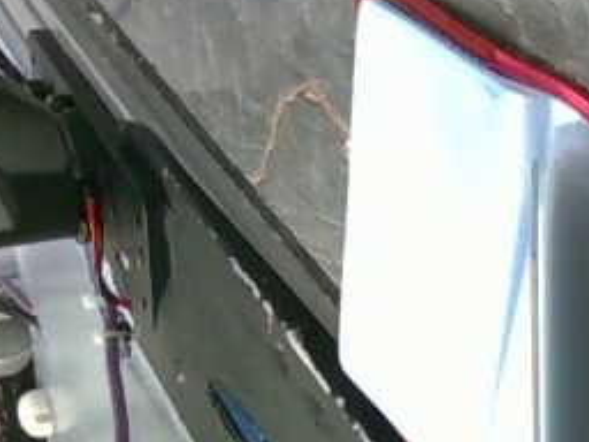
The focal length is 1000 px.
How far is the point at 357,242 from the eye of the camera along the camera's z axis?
0.789 feet

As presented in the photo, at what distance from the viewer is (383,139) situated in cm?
22.1

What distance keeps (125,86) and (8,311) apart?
456 millimetres

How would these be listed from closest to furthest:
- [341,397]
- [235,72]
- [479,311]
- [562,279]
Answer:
[562,279] → [479,311] → [341,397] → [235,72]

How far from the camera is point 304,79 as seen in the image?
279 mm

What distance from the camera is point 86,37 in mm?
510

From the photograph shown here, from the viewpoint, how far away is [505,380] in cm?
19.0

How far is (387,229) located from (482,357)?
0.04 metres

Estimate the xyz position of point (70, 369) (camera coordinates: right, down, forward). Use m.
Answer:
(-0.149, 0.104, 0.736)

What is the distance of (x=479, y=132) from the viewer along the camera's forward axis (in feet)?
0.61

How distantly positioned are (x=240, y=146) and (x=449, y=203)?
0.478 feet

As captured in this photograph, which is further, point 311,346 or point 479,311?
point 311,346

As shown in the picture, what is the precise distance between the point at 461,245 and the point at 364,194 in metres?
0.04

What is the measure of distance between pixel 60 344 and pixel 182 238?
14.48 inches

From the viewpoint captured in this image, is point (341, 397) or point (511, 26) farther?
point (341, 397)

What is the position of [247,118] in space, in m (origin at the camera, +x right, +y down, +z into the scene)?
(-0.012, -0.031, 0.325)

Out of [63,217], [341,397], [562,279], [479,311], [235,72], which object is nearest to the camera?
[562,279]

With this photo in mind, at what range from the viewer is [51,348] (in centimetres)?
79.0

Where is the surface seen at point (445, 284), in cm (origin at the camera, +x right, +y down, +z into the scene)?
(3.1, 1.3, 20.6)

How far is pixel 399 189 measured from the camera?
8.57 inches

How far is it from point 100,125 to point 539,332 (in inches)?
13.01

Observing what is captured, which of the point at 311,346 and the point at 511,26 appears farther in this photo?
the point at 311,346

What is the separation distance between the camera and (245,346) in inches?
14.41
